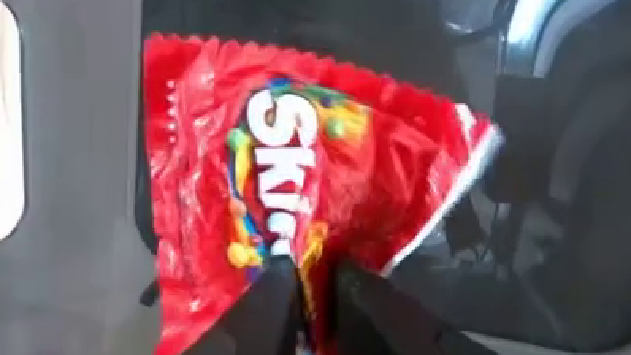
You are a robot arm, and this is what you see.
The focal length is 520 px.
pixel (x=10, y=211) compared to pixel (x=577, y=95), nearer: pixel (x=577, y=95)
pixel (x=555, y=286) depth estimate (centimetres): 17.0
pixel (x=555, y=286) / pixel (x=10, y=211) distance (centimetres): 19.9
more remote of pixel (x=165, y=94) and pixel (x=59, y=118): pixel (x=59, y=118)
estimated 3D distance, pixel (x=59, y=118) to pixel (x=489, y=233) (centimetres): 15.3
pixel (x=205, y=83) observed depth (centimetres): 10.3
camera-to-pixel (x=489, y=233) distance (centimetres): 16.9
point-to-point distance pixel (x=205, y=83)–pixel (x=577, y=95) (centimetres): 11.0
